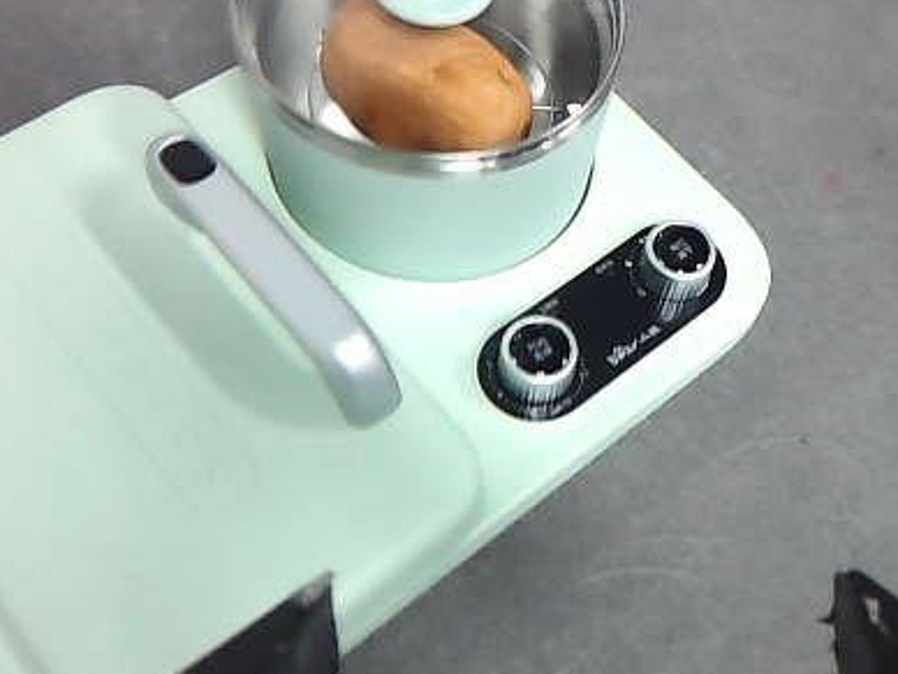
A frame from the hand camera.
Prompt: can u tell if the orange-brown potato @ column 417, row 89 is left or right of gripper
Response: Left

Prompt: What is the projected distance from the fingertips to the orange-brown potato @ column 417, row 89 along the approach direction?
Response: 327 millimetres

